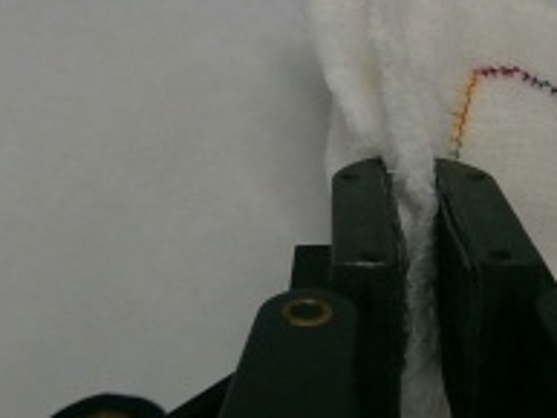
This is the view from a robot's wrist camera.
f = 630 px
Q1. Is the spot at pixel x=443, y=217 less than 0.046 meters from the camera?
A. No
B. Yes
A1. A

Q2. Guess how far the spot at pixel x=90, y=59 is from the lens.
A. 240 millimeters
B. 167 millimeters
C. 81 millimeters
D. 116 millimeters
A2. B

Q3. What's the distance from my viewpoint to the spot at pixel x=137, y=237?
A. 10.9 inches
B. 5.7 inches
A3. B

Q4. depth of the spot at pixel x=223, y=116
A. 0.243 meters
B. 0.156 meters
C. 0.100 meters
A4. B

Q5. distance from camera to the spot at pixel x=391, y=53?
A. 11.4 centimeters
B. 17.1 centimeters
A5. A

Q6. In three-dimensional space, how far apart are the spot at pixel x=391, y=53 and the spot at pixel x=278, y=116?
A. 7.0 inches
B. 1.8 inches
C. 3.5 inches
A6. B

